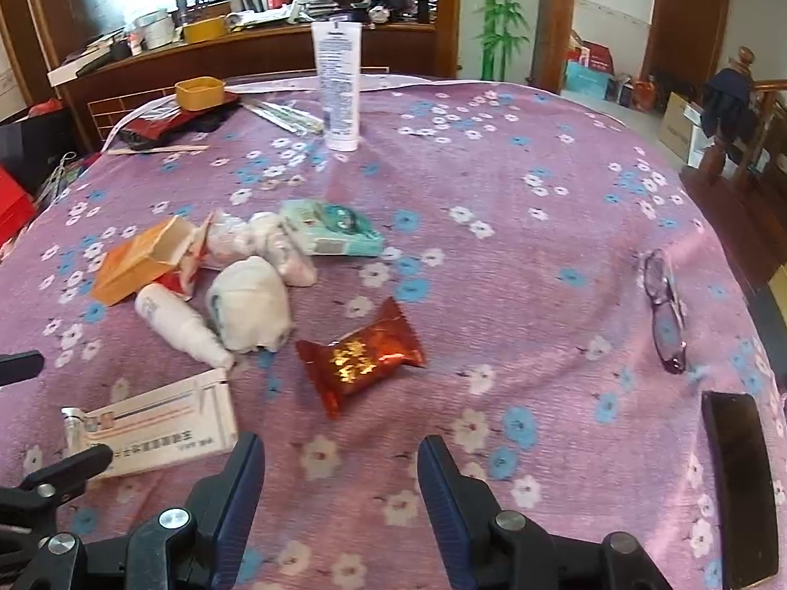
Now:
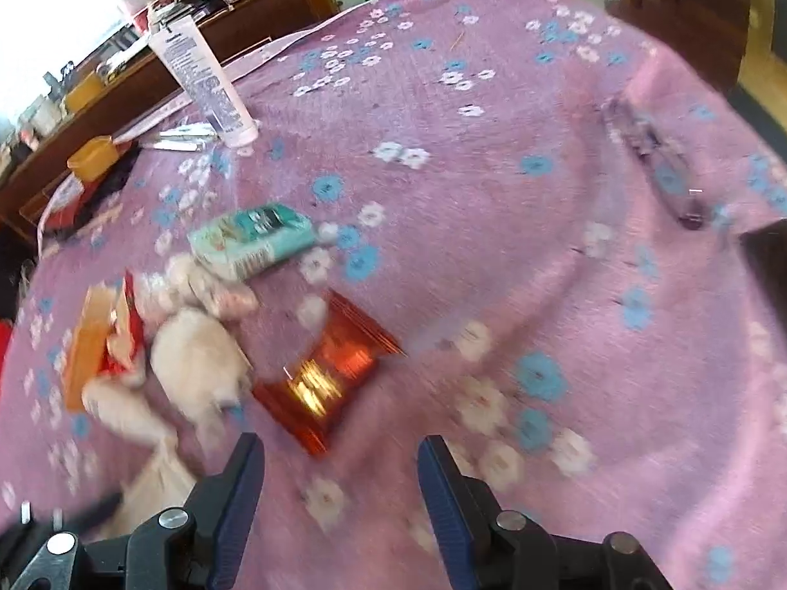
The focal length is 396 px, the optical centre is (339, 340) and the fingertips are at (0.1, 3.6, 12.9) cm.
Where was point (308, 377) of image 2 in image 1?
[352, 353]
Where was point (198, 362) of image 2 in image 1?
[260, 305]
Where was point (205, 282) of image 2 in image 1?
[283, 244]
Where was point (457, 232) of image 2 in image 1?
[494, 299]
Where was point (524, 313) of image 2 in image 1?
[524, 377]
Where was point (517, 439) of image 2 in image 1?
[489, 466]
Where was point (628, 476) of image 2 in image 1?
[563, 525]
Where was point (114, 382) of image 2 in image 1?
[171, 293]
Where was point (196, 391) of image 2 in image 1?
[249, 329]
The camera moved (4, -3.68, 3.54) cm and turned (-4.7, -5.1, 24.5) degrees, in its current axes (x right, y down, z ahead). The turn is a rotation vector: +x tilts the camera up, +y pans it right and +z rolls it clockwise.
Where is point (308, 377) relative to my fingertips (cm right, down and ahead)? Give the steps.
Match in image 1: (352, 353)
Lens distortion: small
Without the rotation = (352, 353) rotated by (4.7, 5.1, -24.5) degrees = (384, 307)
Parallax in x = 384 - 308 = 76 px
Pixels from centre = 384 - 339 = 45 px
Depth = (focal length * move right - pixels from centre * move ahead) / parallax = (396 * 4 - 45 * 3.54) / 76 = (1584 - 159.3) / 76 = 1424.7 / 76 = 18.7 cm
Right of the camera = (x - centre x) * depth / focal length = (308 - 339) * 18.7 / 396 = -1.5 cm
Down from the camera = (y - centre y) * depth / focal length = (377 - 340) * 18.7 / 396 = 1.7 cm
From the fingertips = (right, down, depth) - fingertips = (-1.5, 1.7, 18.7) - (0.1, 3.6, 12.9) = (-1.6, -1.9, 5.8) cm
If I closed now, would that point be between the fingertips? no
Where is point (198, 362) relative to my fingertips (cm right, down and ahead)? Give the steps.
Match in image 1: (260, 305)
Lens distortion: small
Without the rotation = (260, 305) rotated by (4.7, 5.1, -24.5) degrees = (281, 302)
Parallax in x = 281 - 198 = 83 px
Pixels from centre = 281 - 339 = -58 px
Depth = (focal length * move right - pixels from centre * move ahead) / parallax = (396 * 4 - (-58) * 3.54) / 83 = (1584 - (-205.32)) / 83 = 1789.32 / 83 = 21.6 cm
Right of the camera ~ -8.1 cm
Down from the camera ~ 1.2 cm
From the fingertips = (right, down, depth) - fingertips = (-8.1, 1.2, 21.6) - (0.1, 3.6, 12.9) = (-8.2, -2.4, 8.7) cm
If I closed now, would that point be between the fingertips? no
